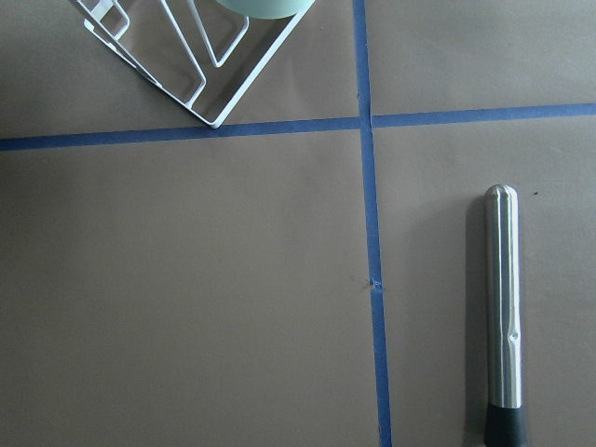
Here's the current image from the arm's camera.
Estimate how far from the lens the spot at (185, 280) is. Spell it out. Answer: three hundred fifty-three millimetres
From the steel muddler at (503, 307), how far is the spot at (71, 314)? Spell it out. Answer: three hundred forty-eight millimetres
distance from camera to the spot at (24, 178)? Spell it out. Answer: three hundred fifty-one millimetres
